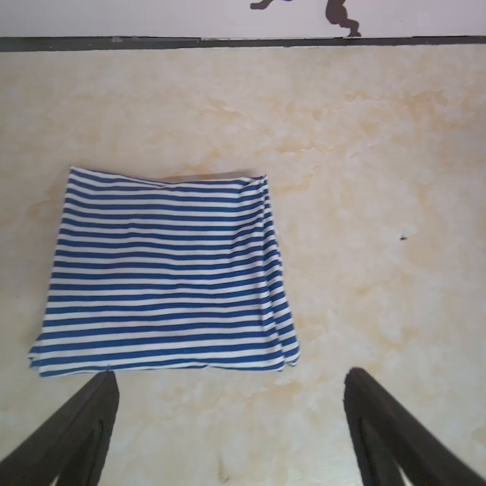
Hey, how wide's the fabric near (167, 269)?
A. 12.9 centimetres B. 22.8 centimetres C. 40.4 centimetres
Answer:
B
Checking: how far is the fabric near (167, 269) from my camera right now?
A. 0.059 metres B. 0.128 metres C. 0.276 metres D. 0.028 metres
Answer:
C
